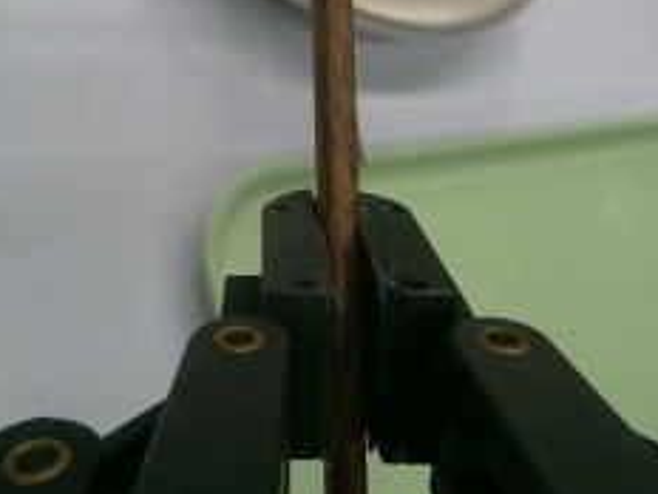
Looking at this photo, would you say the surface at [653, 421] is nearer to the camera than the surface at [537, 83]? yes
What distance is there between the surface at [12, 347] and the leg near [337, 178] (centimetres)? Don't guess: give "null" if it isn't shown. null
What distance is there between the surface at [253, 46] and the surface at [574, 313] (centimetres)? About 15.8 cm apart.
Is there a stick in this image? yes
